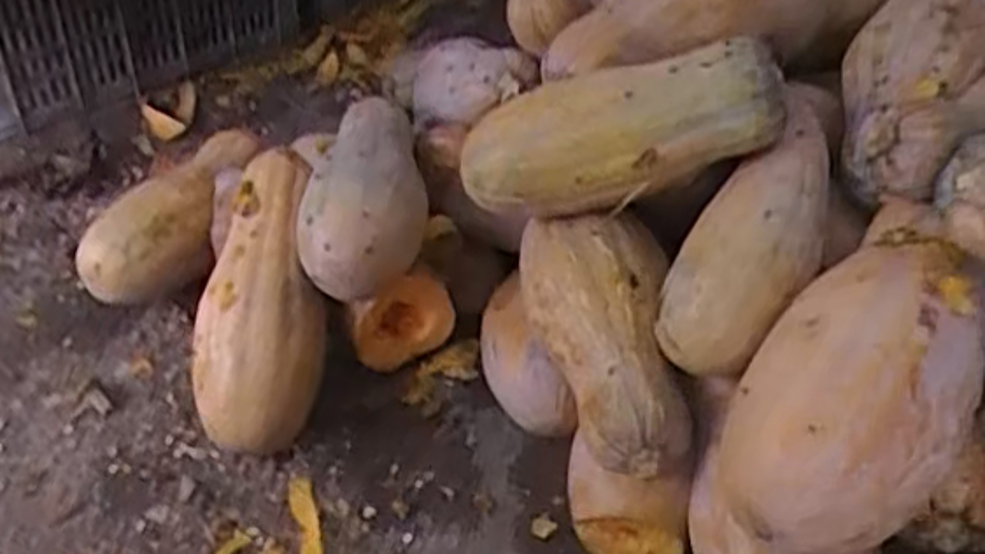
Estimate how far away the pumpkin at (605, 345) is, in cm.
87.7
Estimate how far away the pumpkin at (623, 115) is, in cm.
87.8
